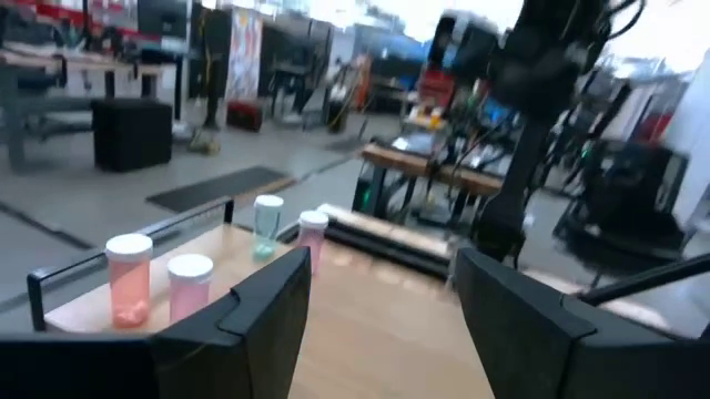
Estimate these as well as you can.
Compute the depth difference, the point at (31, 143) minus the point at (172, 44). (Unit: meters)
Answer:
-0.78 meters
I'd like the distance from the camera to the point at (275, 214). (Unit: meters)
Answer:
0.35 meters
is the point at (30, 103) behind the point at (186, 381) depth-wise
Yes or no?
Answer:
yes
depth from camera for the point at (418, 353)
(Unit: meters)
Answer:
0.28 meters
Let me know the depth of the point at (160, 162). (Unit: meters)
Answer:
3.32 meters
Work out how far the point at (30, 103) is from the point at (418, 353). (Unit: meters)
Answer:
3.71 meters
